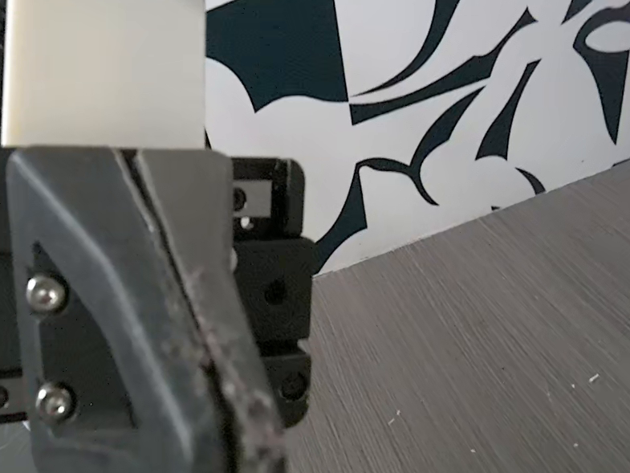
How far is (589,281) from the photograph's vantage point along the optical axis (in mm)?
570

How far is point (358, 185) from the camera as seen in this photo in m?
0.703

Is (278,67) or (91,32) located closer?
(91,32)

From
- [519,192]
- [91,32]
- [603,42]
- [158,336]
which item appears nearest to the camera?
[158,336]

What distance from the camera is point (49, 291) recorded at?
9.4 centimetres

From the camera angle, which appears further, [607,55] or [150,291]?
[607,55]

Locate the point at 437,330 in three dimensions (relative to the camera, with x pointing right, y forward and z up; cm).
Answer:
(11.6, 55.5, -9.1)

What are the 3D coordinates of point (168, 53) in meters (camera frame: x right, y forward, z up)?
(-0.032, 0.117, 0.036)

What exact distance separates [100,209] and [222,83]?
53.3 centimetres

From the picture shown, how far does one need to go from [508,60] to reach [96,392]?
67.2cm

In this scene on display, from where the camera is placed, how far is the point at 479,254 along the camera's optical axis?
634 mm

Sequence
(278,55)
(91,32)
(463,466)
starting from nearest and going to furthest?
(91,32) < (463,466) < (278,55)

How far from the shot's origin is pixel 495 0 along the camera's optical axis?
649 mm

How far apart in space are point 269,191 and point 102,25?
5.7 cm

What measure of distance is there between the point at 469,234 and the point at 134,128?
0.587 m

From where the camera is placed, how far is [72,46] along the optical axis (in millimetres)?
107

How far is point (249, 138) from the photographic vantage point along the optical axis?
24.89 inches

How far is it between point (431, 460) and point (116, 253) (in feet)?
1.382

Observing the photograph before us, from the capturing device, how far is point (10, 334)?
111mm

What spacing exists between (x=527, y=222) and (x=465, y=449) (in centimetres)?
29.6

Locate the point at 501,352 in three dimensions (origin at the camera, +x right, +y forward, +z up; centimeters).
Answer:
(16.6, 52.0, -10.3)

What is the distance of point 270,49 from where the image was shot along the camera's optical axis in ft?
1.951

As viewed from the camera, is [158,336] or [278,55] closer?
[158,336]
